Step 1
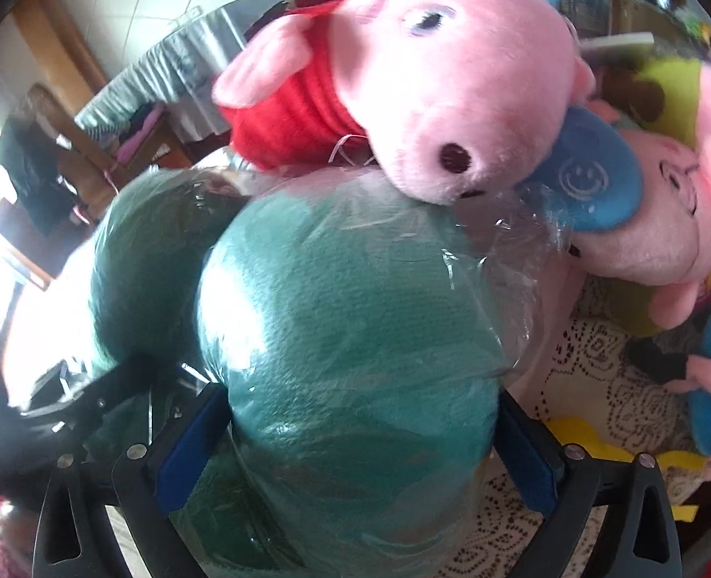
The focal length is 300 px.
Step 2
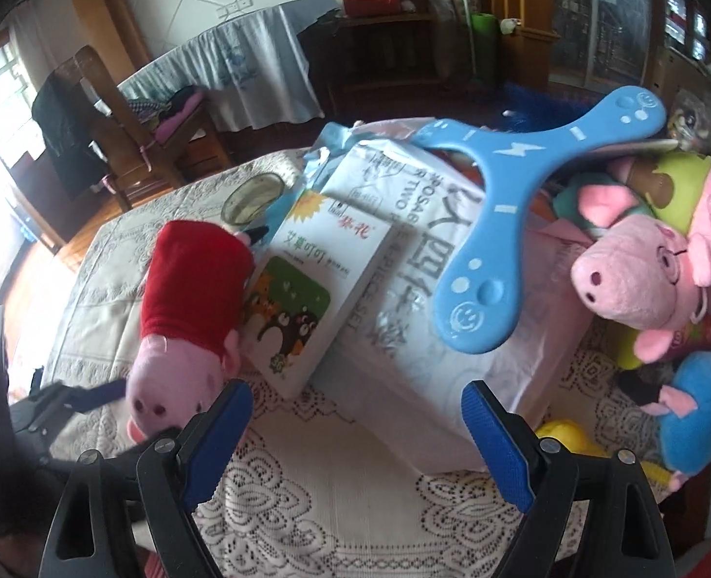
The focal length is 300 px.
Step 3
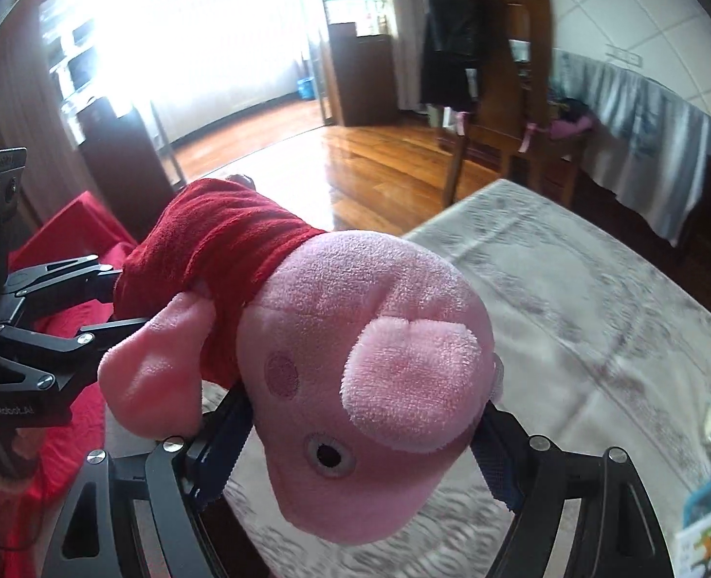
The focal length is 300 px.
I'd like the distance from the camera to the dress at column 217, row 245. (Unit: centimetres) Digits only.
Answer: 10.1
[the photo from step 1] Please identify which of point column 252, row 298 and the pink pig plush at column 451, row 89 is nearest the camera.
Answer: pink pig plush at column 451, row 89
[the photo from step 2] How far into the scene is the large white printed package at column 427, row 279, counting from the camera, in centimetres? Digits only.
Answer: 20.9
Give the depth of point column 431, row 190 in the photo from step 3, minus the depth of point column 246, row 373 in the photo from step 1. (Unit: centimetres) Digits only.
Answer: 127.0
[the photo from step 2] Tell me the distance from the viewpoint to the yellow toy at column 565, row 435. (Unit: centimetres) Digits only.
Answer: 14.3
